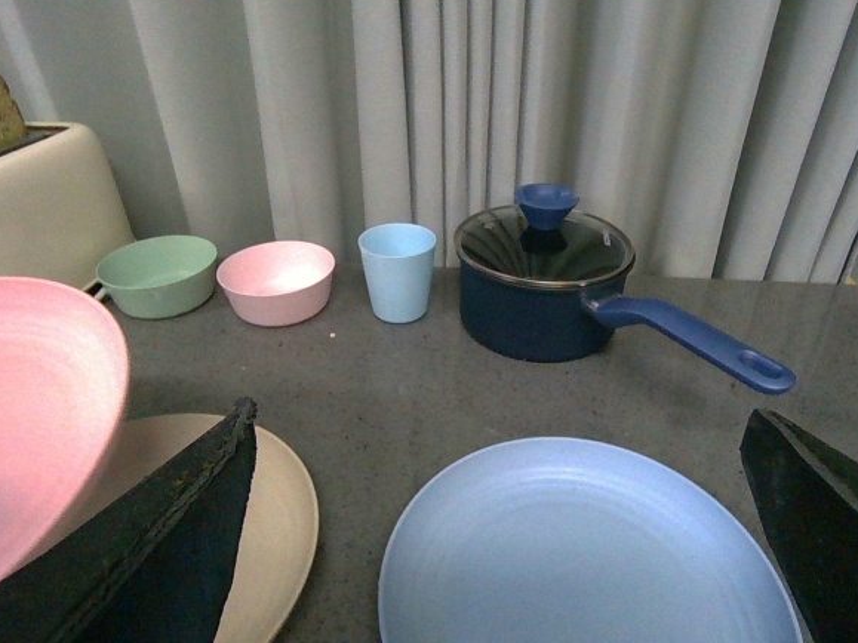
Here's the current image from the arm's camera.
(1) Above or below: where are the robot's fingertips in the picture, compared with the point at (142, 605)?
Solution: Above.
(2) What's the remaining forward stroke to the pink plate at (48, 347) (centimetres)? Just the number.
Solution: 21.1
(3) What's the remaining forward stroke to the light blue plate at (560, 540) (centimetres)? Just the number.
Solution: 17.2
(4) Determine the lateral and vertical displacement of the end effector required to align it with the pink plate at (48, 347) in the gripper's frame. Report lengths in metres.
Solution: left 0.247 and down 0.134
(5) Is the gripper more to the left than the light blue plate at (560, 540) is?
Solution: Yes.
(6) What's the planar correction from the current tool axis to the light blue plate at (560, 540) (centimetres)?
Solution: right 6.6 and down 25.6
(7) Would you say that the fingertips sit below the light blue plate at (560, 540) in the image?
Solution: No.
